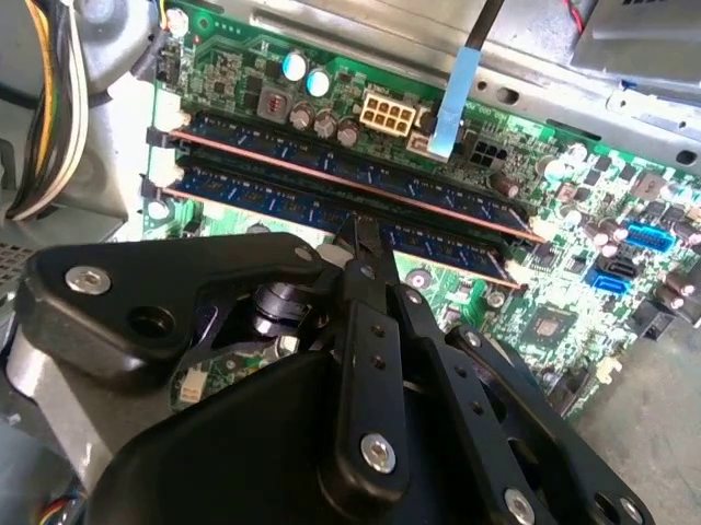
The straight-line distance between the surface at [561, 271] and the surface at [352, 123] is 4.7 inches.
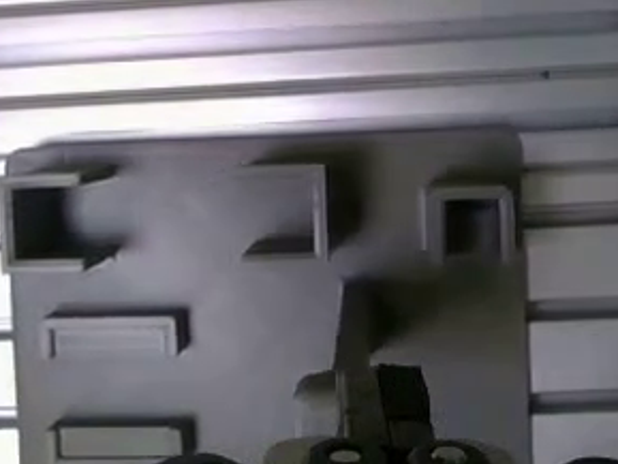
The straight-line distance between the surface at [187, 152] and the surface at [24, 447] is 5.8 inches.
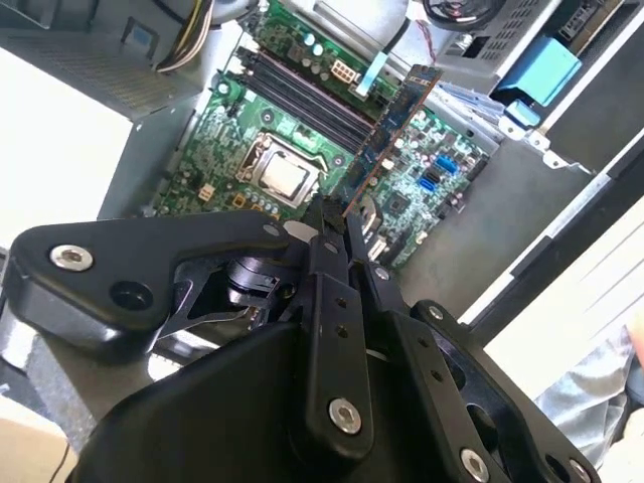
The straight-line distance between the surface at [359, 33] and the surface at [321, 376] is 13.2 inches.
